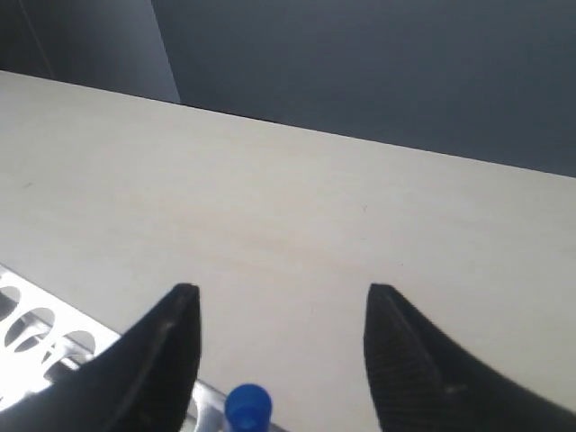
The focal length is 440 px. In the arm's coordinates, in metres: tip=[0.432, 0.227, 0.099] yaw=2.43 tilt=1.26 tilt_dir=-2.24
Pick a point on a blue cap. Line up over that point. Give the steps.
Blue cap: at (248, 404)
Where the gripper would land: below the picture
Gap right in the picture: about -0.009 m
Gap up in the picture: about -0.021 m (as if seen from straight overhead; perspective puts the point's pixel above the landing spot)
Picture right, in the arm's axes = (cos(yaw), sin(yaw)) = (cos(2.43), sin(2.43)) = (-0.757, 0.653)
Picture up, in the arm's axes = (-sin(yaw), cos(yaw)) = (-0.653, -0.757)
Move = gap right * picture right + gap up * picture up = -0.009 * (-0.757, 0.653) + (-0.021) * (-0.653, -0.757) = (0.021, 0.010) m
Goal = tip + move = (0.432, 0.227) + (0.021, 0.010) = (0.453, 0.237) m
Distance to move = sqrt(0.021^2 + 0.010^2) = 0.023 m
Lined up to begin with (within 0.02 m)? 0.023 >= 0.02, so no
